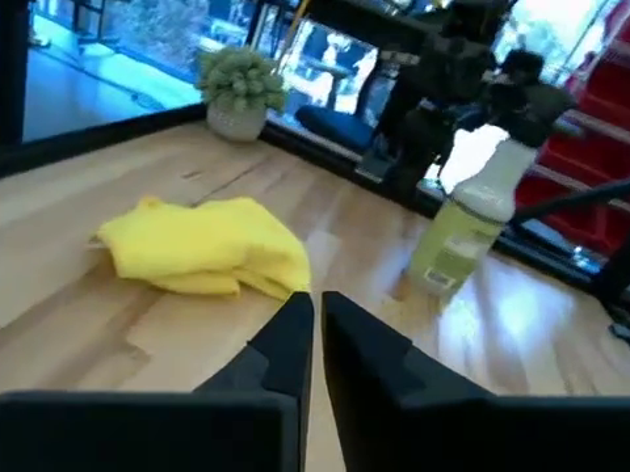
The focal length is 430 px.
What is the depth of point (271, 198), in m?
0.569
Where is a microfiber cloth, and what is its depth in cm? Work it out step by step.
Pixel: (217, 244)
Opposite edges: (97, 238), (305, 251)
Size in pixels = √((305 - 97)² + (251 - 238)²) = 208 px
True size ≈ 17.9 cm
Distance from the camera = focal length · true size / size in pixels = 430 · 17.9 / 208 = 37.0 cm
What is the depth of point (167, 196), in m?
0.481
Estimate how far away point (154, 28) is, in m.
3.535
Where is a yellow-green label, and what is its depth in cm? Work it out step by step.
Pixel: (456, 241)
Opposite edges: (427, 286), (473, 215)
Size in pixels = √((473 - 427)² + (286 - 215)²) = 85 px
True size ≈ 9.7 cm
Distance from the camera = focal length · true size / size in pixels = 430 · 9.7 / 85 = 49.1 cm
